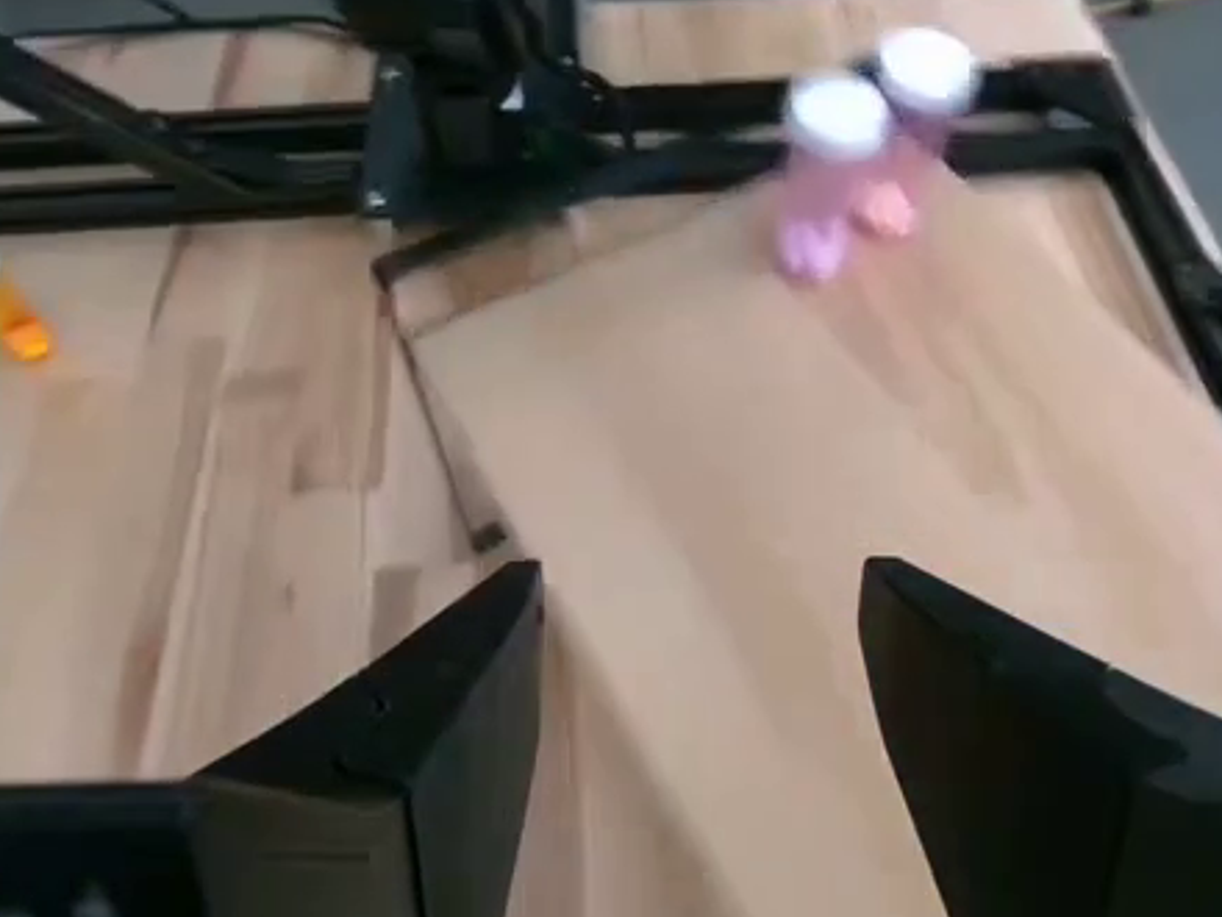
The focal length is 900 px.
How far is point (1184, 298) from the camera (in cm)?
45.1
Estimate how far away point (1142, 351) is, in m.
0.27
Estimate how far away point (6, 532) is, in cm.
40.7
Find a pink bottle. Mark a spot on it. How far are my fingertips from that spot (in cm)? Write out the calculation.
Where the fingertips would meet: at (720, 592), depth ≈ 10.9 cm
Pink bottle: at (840, 118), depth ≈ 24.3 cm
Forward = object depth − fingertip depth = 24.3 − 10.9 = 13.4 cm
Right of the fingertips ≈ 4.6 cm
Down from the fingertips ≈ -10.5 cm
Straight-line distance = √(forward² + right² + down²) = √(13.4² + 4.6² + (-10.5)²) = 17.6 cm
